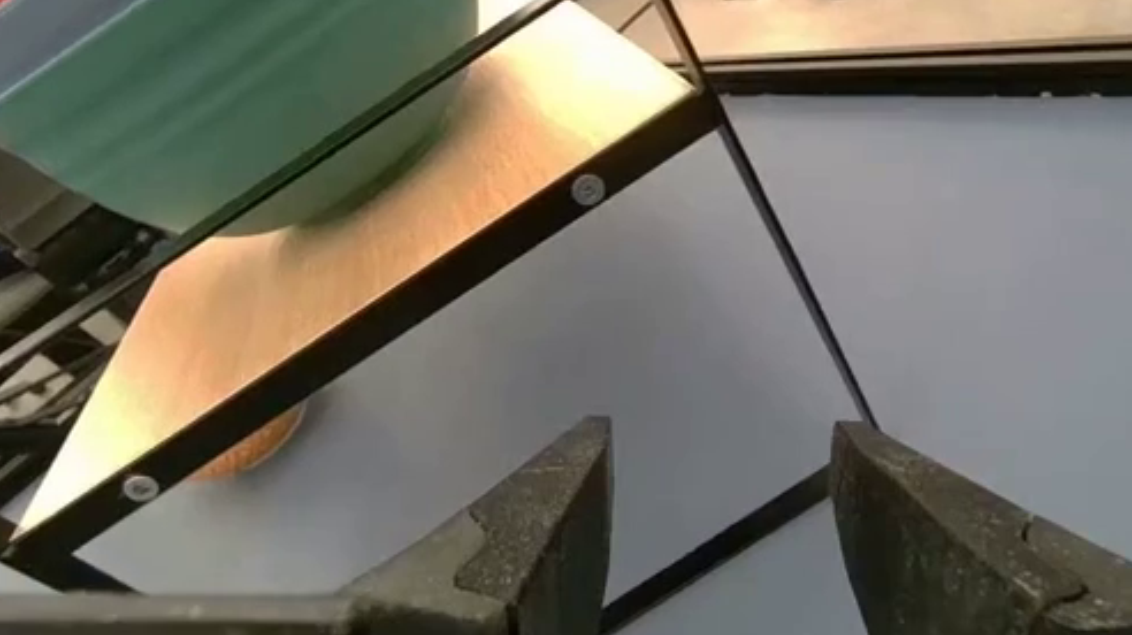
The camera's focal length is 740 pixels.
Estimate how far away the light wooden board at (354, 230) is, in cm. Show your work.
Actual size ≈ 20.5 cm
Opposite edges: (86, 410), (631, 46)
Apparent size = √((631 - 86)² + (410 - 46)²) = 655 px
Distance from the camera = focal length · actual size / apparent size = 740 · 20.5 / 655 = 23.2 cm
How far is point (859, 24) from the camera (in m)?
2.675
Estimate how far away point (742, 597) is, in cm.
25.5
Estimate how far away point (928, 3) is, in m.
2.525
